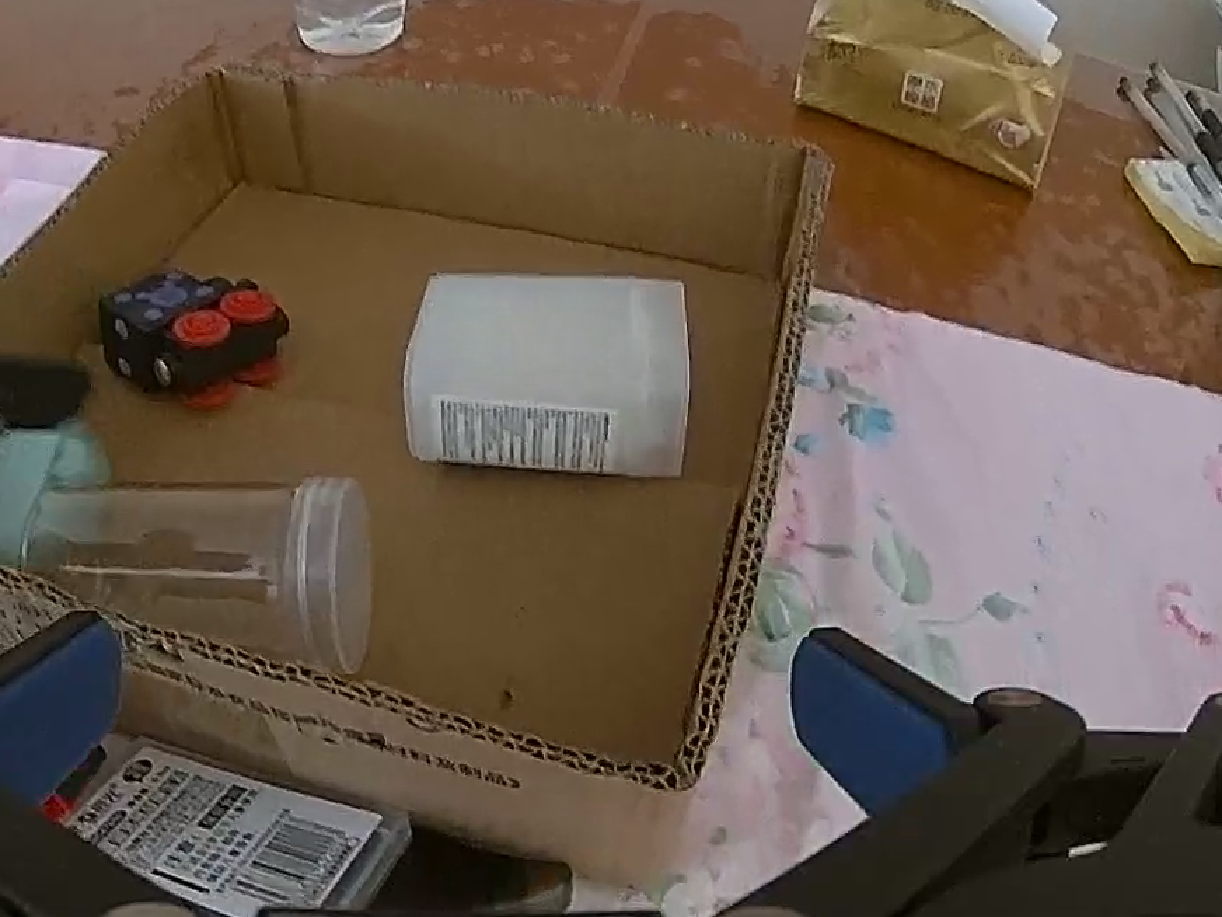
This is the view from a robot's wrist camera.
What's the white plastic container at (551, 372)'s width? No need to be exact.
8 cm
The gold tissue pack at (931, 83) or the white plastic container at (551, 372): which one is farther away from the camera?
the gold tissue pack
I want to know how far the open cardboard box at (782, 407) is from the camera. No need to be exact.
27 cm
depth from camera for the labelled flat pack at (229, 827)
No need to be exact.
24 cm
